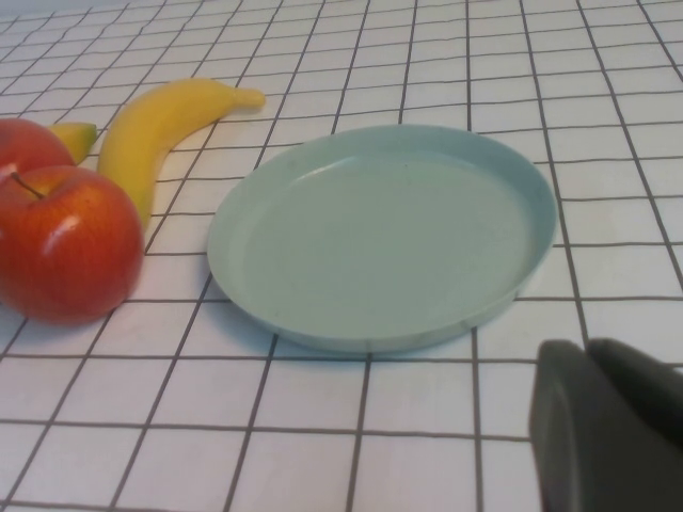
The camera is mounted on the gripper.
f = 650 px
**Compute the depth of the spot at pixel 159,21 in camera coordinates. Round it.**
72 centimetres

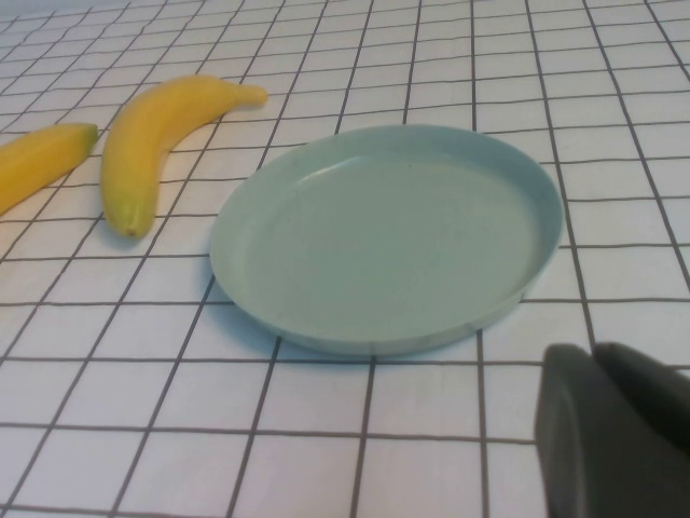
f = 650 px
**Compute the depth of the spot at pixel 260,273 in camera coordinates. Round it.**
36 centimetres

